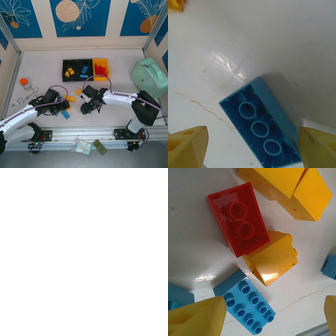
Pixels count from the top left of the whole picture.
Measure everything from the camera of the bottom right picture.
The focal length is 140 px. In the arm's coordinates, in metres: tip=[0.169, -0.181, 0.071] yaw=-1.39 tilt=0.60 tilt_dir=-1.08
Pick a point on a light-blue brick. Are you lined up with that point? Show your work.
Light-blue brick: pixel (246, 306)
Spot straight below the gripper: (251, 280)
Error right in the picture ≈ -0.007 m
Error up in the picture ≈ -0.024 m
Picture right, in the arm's axes = (cos(yaw), sin(yaw)) = (cos(-1.39), sin(-1.39)) = (0.180, -0.984)
Picture up, in the arm's axes = (-sin(yaw), cos(yaw)) = (0.984, 0.180)
Move = error right × picture right + error up × picture up = -0.007 × (0.180, -0.984) + (-0.024) × (0.984, 0.180) = (-0.025, 0.003) m
Goal = tip + move = (0.169, -0.181) + (-0.025, 0.003) = (0.144, -0.178) m
Distance to move = √((-0.025)² + 0.003²) = 0.025 m
Lined up (within 0.02 m)? 0.025 ≥ 0.02, so no
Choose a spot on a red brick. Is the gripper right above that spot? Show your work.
Red brick: pixel (238, 220)
Spot straight below the gripper: (251, 280)
Error right in the picture ≈ -0.008 m
Error up in the picture ≈ 0.054 m
Picture right, in the arm's axes = (cos(yaw), sin(yaw)) = (cos(-1.39), sin(-1.39)) = (0.180, -0.984)
Picture up, in the arm's axes = (-sin(yaw), cos(yaw)) = (0.984, 0.180)
Move = error right × picture right + error up × picture up = -0.008 × (0.180, -0.984) + 0.054 × (0.984, 0.180) = (0.052, 0.018) m
Goal = tip + move = (0.169, -0.181) + (0.052, 0.018) = (0.221, -0.163) m
Distance to move = √(0.052² + 0.018²) = 0.055 m
Lined up (within 0.02 m)? 0.055 ≥ 0.02, so no
